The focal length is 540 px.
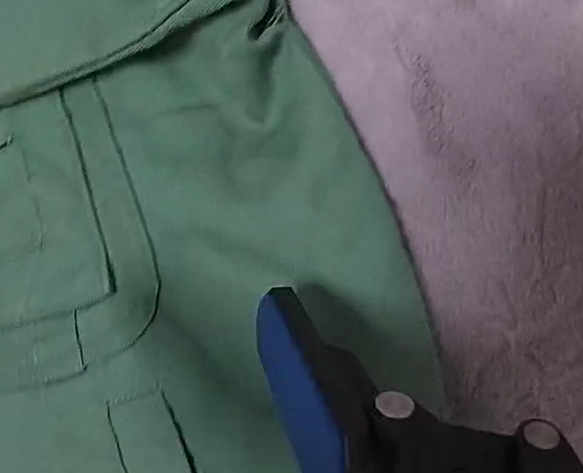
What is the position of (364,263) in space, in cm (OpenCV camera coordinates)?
(1.9, 0.7, 13.7)

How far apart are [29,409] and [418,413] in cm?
14.9

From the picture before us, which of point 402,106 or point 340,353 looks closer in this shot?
point 340,353

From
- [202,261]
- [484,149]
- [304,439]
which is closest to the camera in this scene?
[304,439]

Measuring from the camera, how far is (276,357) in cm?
11.2

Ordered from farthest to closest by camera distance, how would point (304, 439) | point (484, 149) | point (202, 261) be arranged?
1. point (202, 261)
2. point (484, 149)
3. point (304, 439)

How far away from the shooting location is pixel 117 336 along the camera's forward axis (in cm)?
16.2

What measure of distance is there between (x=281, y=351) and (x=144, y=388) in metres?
0.071

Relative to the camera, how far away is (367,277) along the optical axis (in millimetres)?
137

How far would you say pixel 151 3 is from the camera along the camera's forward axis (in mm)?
141

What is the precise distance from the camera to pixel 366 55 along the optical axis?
0.130 m

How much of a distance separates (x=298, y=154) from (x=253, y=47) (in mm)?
31

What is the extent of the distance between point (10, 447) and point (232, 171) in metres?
0.137

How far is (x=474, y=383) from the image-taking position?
0.133 meters

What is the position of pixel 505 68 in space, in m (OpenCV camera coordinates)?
(0.053, -0.036, 0.119)

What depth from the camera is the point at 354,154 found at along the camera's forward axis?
0.440ft

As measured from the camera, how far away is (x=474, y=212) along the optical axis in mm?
128

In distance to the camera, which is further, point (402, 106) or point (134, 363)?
point (134, 363)

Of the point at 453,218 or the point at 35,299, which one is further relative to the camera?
the point at 35,299

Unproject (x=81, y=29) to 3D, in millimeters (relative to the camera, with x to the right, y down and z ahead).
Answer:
(-63, -65, 151)

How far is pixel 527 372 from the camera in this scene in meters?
0.127

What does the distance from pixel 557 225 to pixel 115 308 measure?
12.9cm

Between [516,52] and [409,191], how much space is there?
0.043 m
